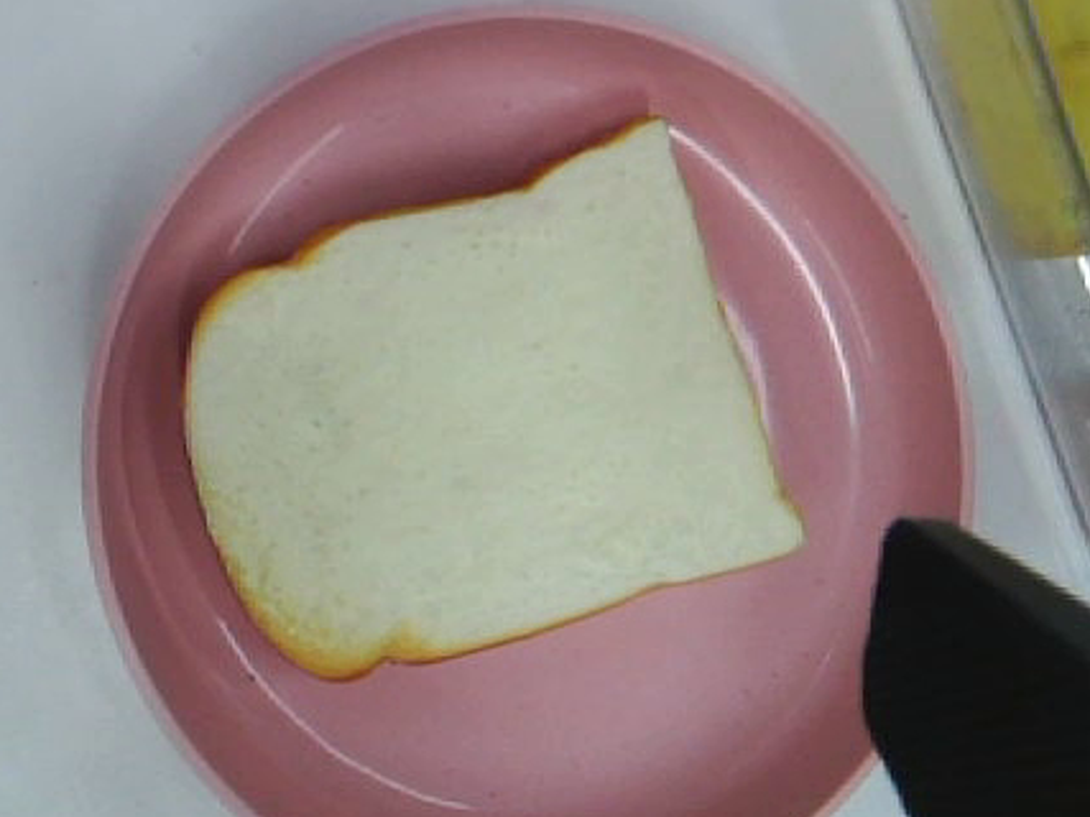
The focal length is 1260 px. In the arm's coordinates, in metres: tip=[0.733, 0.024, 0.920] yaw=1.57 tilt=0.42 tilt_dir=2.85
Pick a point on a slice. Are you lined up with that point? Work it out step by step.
Slice: at (470, 419)
Spot straight below the gripper: (284, 456)
Gap right in the picture ≈ 0.042 m
Gap up in the picture ≈ 0.008 m
Picture right, in the arm's axes = (cos(yaw), sin(yaw)) = (cos(1.57), sin(1.57)) = (0.001, 1.000)
Picture up, in the arm's axes = (-sin(yaw), cos(yaw)) = (-1.000, 0.001)
Move = gap right · picture right + gap up · picture up = 0.042 · (0.001, 1.000) + 0.008 · (-1.000, 0.001) = (-0.008, 0.042) m
Goal = tip + move = (0.733, 0.024) + (-0.008, 0.042) = (0.725, 0.066) m
Distance to move = √((-0.008)² + 0.042²) = 0.043 m
Lined up (within 0.02 m)? 0.043 ≥ 0.02, so no
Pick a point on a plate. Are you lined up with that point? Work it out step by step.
Plate: at (596, 769)
Spot straight below the gripper: (284, 456)
Gap right in the picture ≈ 0.079 m
Gap up in the picture ≈ -0.078 m
Picture right, in the arm's axes = (cos(yaw), sin(yaw)) = (cos(1.57), sin(1.57)) = (0.001, 1.000)
Picture up, in the arm's axes = (-sin(yaw), cos(yaw)) = (-1.000, 0.001)
Move = gap right · picture right + gap up · picture up = 0.079 · (0.001, 1.000) + (-0.078) · (-1.000, 0.001) = (0.078, 0.079) m
Goal = tip + move = (0.733, 0.024) + (0.078, 0.079) = (0.811, 0.103) m
Distance to move = √(0.078² + 0.079²) = 0.111 m
Lined up (within 0.02 m)? 0.111 ≥ 0.02, so no
